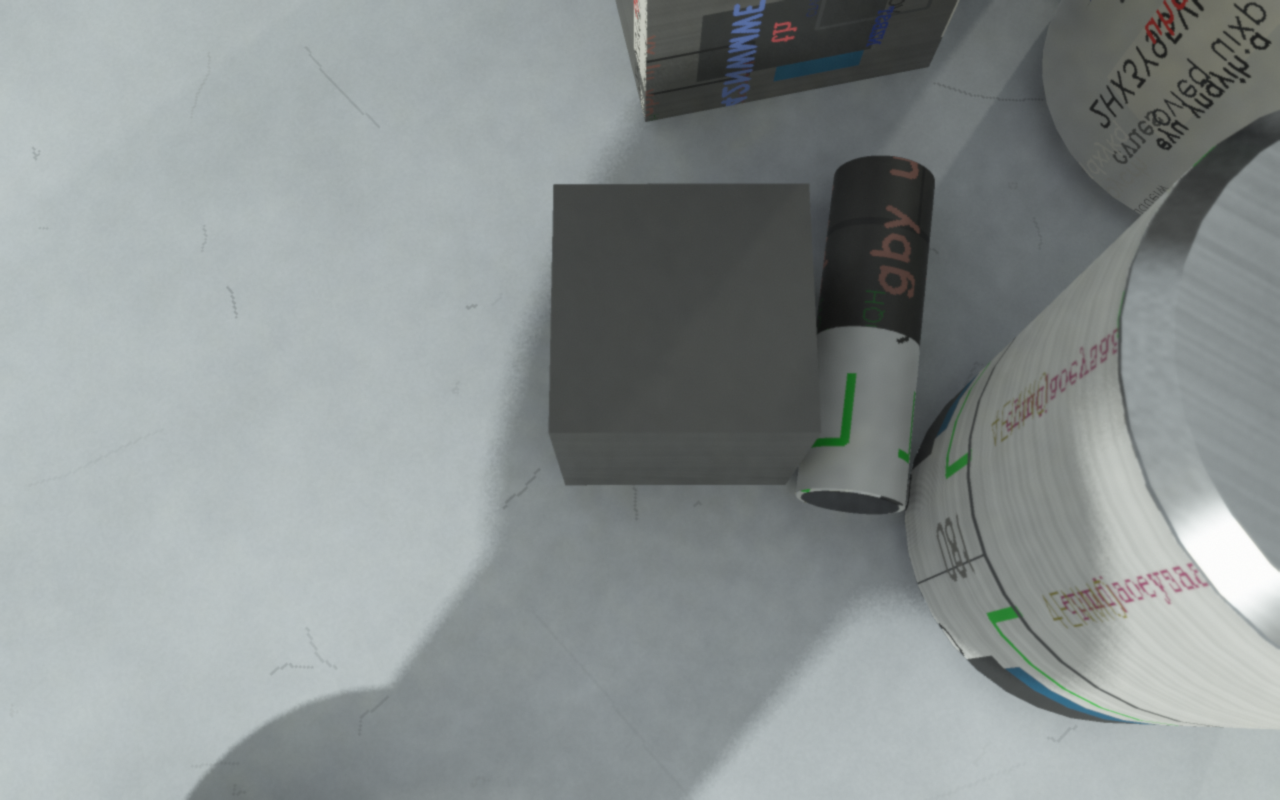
**i need the depth for the block located at column 682, row 333
(in cm) Just the number.**
18.7

**Not the length, the width: how wide is the block located at column 682, row 333? (in cm) Just the number.**
4.5

**Estimate the camera's range to the battery located at column 869, row 335. (in cm) Just the number.**
21.2

